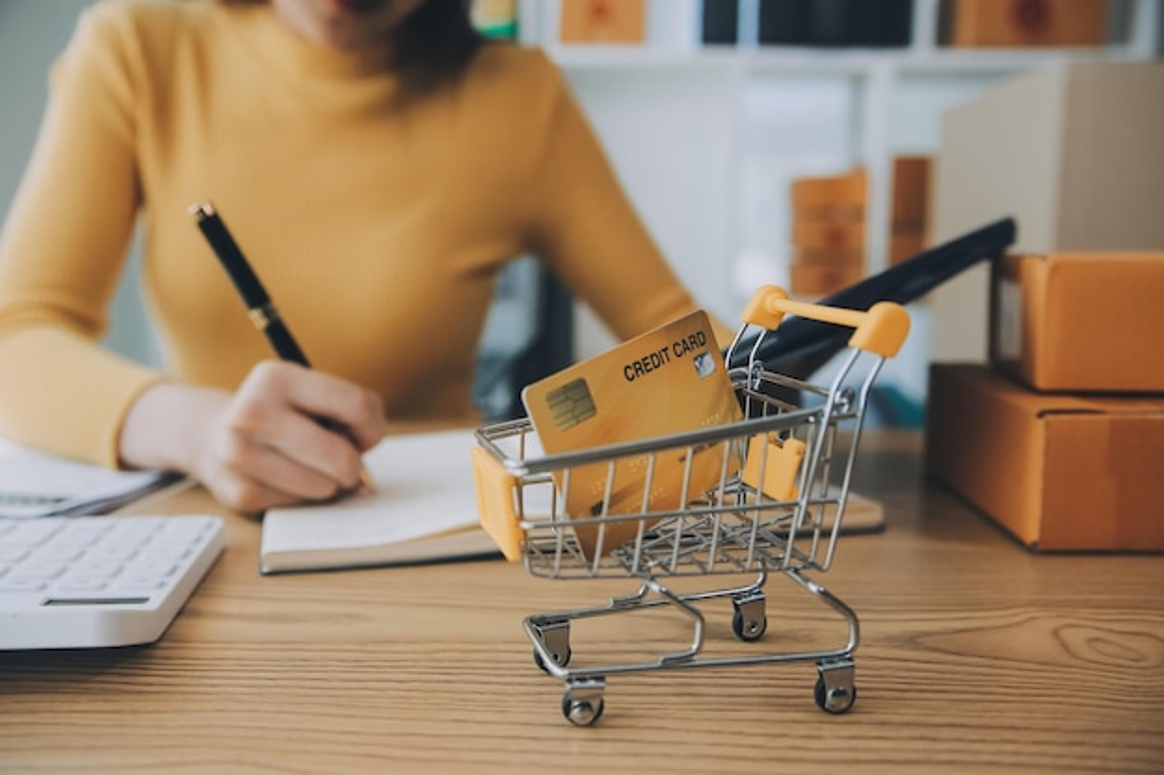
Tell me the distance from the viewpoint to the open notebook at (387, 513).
21.7 inches or so.
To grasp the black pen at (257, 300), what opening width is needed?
Best guess: 0.4 inches.
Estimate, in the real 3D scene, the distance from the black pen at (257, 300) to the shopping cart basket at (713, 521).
My estimate is 11.0 inches.
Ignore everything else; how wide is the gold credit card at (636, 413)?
It's about 2.7 inches across.
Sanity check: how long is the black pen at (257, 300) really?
About 5.8 inches, I think.
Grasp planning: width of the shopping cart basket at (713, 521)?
Probably around 3.8 inches.
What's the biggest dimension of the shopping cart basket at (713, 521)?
About 5.7 inches, I think.
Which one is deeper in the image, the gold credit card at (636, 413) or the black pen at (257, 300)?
The black pen is further away.
